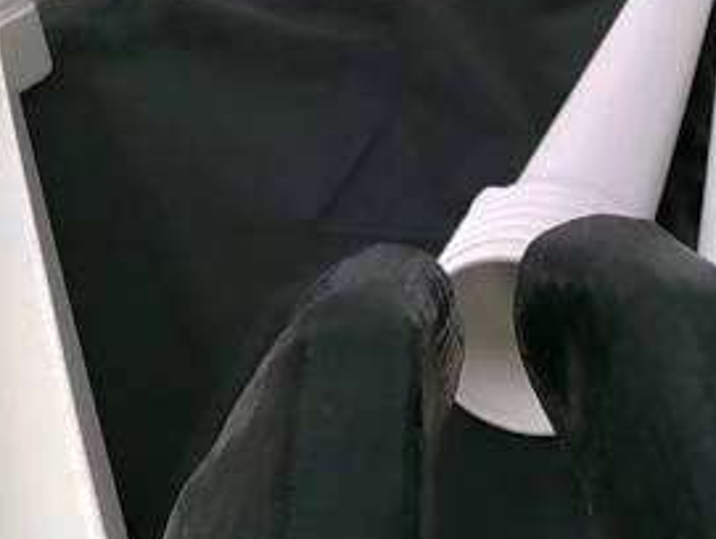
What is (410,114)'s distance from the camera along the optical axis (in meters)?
0.409

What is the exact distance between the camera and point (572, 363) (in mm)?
82

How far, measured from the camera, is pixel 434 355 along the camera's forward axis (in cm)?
8.0

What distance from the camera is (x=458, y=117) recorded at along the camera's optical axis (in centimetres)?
39.8

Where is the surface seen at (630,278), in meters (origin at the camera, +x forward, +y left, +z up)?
(0.079, -0.020, -0.001)

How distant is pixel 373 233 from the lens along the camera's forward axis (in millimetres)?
336

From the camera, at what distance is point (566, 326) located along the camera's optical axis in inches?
3.29

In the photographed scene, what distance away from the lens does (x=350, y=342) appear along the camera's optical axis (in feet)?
0.239

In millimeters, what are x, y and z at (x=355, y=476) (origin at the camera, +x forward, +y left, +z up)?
(64, 0, -12)

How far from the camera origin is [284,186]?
37.5 cm

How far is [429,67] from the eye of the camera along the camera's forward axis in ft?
1.450

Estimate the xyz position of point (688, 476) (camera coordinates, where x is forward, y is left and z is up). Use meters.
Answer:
(0.065, -0.020, -0.012)

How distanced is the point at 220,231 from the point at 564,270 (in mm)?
276
